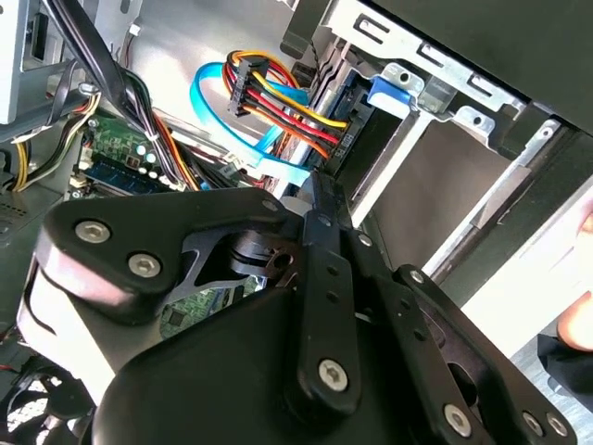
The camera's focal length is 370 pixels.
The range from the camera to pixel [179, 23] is 27 cm.
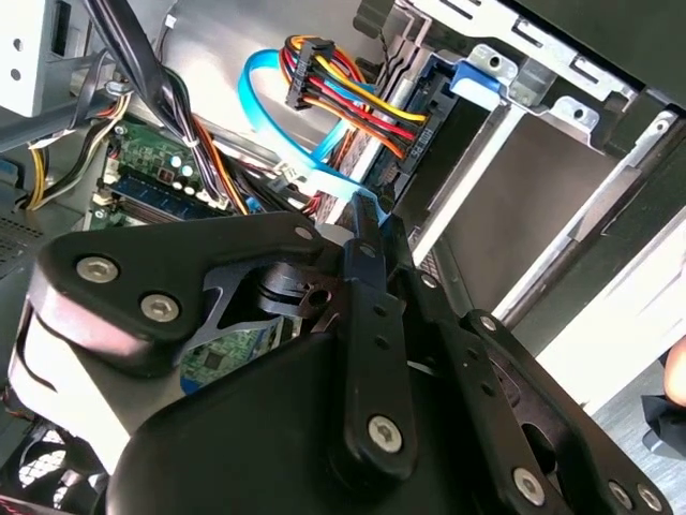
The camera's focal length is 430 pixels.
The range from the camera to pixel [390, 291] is 13 cm.
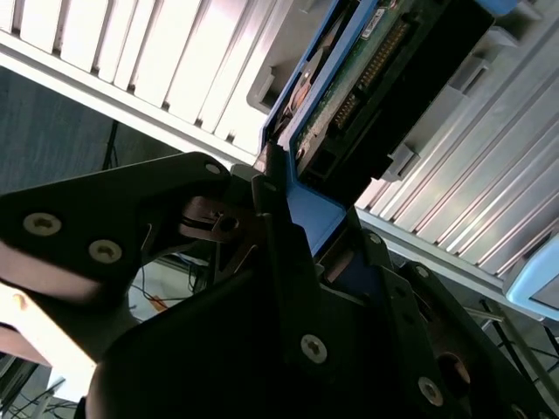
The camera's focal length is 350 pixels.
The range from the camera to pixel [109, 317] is 7 cm.
